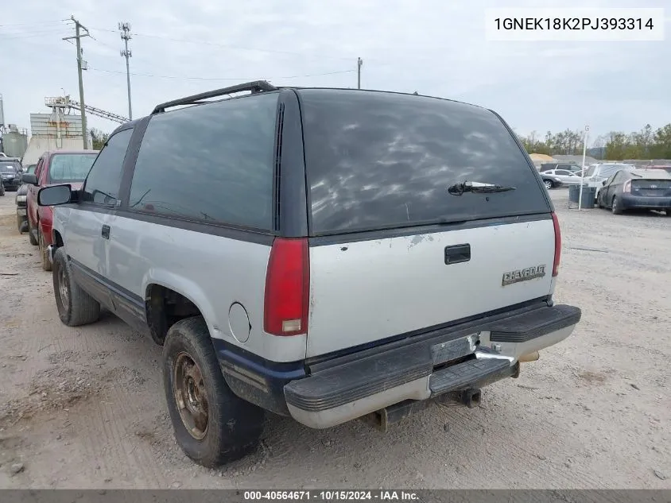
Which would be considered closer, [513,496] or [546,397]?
[513,496]

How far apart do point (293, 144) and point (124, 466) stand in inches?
81.7

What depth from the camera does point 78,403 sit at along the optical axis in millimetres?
3639

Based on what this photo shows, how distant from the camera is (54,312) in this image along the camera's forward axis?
5.79m

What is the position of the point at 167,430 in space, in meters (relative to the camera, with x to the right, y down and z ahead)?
(-1.09, 1.16, 3.30)

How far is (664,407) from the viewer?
3523mm

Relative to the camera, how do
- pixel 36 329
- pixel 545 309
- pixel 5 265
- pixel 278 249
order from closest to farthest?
pixel 278 249
pixel 545 309
pixel 36 329
pixel 5 265

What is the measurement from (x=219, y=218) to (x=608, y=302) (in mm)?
5118

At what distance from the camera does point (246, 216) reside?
2.41m

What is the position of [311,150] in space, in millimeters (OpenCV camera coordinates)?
(-111, -463, 2336)

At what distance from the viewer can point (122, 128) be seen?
13.6 ft

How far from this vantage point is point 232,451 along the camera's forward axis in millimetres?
2736

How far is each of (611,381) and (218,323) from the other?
3.12 metres

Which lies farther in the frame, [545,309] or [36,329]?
[36,329]

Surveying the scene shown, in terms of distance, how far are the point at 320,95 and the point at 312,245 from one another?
2.72ft

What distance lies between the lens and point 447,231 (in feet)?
8.54

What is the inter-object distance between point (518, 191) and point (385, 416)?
5.19 feet

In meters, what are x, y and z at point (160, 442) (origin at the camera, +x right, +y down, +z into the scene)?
(-1.08, 1.18, 3.17)

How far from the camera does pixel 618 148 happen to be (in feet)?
218

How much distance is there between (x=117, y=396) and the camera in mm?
3743

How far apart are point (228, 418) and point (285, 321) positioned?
2.68ft

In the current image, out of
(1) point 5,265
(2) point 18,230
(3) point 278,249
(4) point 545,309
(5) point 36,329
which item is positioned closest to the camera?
(3) point 278,249

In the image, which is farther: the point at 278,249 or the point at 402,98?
the point at 402,98
